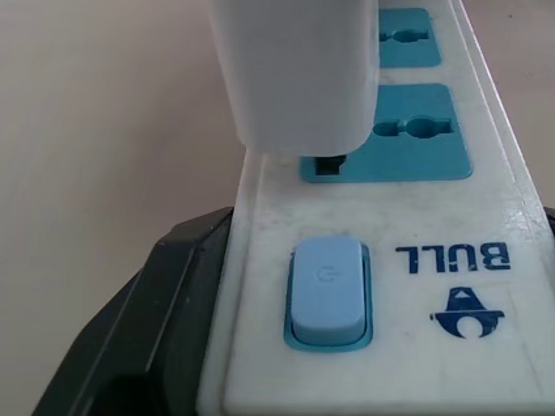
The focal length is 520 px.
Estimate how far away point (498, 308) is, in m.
0.077
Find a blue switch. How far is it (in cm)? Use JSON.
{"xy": [329, 292], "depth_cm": 7.6}
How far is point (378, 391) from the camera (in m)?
0.068
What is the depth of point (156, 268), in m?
0.075
